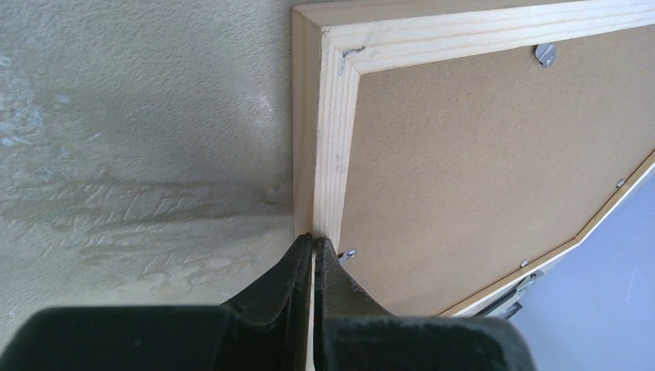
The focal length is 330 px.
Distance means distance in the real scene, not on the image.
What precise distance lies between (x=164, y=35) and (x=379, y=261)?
0.170 metres

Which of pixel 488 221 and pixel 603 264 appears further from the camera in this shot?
pixel 603 264

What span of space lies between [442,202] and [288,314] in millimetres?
153

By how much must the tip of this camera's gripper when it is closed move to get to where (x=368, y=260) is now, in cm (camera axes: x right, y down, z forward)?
(3.0, 2.0, 5.6)

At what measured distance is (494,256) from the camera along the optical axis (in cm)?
33.2

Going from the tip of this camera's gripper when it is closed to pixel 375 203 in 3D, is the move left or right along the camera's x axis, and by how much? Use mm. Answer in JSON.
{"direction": "right", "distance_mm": 29}

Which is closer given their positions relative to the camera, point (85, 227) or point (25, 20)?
point (25, 20)

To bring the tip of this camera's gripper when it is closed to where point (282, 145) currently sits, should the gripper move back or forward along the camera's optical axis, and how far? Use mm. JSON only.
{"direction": "back", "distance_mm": 21}

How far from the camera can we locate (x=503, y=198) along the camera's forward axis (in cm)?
24.3

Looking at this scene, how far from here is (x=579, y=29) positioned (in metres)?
0.143

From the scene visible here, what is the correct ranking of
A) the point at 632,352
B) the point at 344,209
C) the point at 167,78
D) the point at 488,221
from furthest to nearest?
1. the point at 632,352
2. the point at 488,221
3. the point at 344,209
4. the point at 167,78

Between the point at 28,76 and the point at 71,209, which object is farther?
the point at 71,209

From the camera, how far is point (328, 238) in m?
0.139

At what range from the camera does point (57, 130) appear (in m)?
0.088

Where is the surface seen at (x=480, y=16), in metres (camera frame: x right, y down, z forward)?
(0.048, -0.056, 0.107)

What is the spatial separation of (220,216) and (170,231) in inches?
0.76

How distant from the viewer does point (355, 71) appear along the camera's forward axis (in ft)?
0.324

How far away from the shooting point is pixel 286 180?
5.54 inches

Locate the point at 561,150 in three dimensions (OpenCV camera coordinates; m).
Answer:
(0.165, -0.027, 0.236)

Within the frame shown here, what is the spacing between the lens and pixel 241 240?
0.152 metres

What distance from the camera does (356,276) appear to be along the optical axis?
0.209 metres

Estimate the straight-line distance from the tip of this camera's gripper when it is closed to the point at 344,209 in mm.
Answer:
22

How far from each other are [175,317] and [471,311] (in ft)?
1.691

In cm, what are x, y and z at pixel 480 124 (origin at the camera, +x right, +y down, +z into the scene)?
(7.4, -3.2, 16.6)

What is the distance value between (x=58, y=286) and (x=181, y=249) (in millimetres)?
43

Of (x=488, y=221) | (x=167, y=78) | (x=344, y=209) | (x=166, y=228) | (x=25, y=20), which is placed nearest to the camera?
(x=25, y=20)

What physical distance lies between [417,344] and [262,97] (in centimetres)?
9.6
